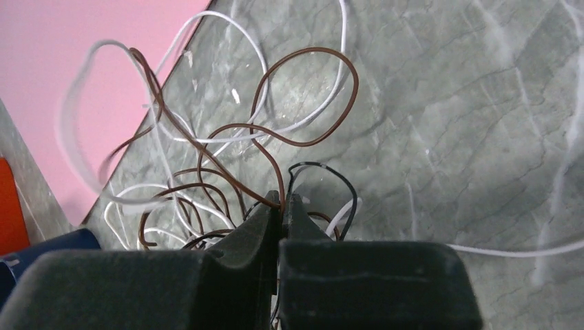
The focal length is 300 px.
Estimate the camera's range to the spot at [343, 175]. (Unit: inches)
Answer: 5.5 inches
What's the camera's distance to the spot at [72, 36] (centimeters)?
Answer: 23.0 centimeters
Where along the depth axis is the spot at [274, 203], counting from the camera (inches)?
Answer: 4.8 inches
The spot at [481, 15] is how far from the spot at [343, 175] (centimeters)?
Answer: 8.1 centimeters
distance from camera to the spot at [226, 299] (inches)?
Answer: 1.7 inches
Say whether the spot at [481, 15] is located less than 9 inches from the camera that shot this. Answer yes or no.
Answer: Yes
